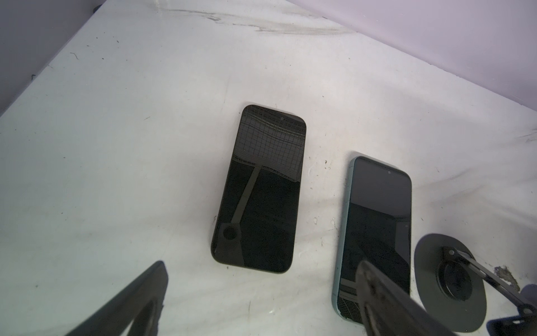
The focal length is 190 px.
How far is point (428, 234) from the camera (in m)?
0.208
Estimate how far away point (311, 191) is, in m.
0.199
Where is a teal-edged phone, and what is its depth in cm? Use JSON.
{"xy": [377, 227], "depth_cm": 19.2}
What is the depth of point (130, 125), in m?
0.183
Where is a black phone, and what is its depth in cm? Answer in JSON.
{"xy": [259, 189], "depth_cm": 18.3}
